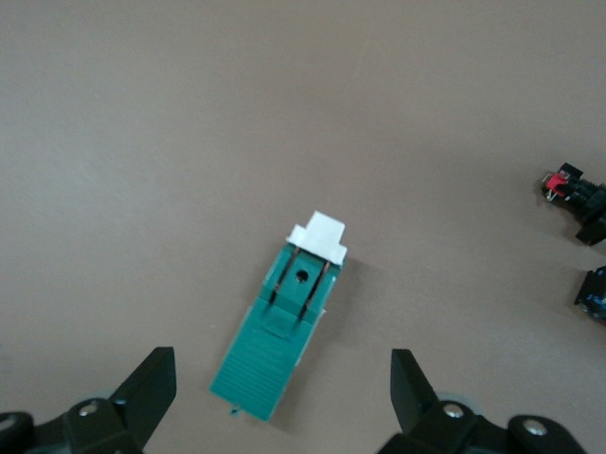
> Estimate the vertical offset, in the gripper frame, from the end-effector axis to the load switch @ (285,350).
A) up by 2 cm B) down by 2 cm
B
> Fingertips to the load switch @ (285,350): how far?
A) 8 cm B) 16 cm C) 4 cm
A
